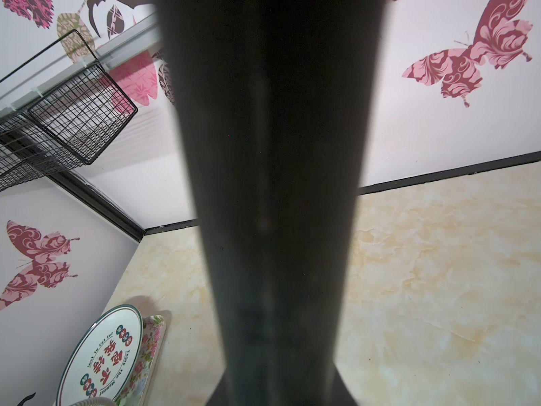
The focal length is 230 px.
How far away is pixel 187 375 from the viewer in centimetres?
43.7

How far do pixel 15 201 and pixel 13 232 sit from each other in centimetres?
6.8

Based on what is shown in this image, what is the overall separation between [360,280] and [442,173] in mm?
298

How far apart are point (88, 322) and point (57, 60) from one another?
595 millimetres

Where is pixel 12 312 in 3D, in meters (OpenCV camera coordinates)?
(-0.555, 0.219, 0.522)

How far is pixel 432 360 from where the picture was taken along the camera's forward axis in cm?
30.5

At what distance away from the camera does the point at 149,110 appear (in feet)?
1.610

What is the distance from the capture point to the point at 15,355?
0.516 m

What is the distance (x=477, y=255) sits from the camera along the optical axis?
1.156ft

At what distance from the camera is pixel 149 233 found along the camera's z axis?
2.597 feet

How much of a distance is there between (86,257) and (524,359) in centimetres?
91.9

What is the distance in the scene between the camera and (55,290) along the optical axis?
1.951 ft

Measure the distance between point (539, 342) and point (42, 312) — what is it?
3.015 feet

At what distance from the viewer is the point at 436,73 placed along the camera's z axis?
0.376 metres

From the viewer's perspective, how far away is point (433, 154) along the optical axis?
473mm

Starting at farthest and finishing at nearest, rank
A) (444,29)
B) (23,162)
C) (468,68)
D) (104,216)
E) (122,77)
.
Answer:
(104,216), (23,162), (122,77), (468,68), (444,29)

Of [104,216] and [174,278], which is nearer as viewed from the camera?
[174,278]

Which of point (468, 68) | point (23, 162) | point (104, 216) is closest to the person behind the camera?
point (468, 68)

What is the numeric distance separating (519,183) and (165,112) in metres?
0.695

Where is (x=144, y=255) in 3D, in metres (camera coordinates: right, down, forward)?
(-0.379, 0.147, 0.710)

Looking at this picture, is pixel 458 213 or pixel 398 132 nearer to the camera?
pixel 458 213

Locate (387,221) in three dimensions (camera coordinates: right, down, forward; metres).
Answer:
(0.238, 0.035, 0.450)

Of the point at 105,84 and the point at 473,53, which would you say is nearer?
the point at 473,53
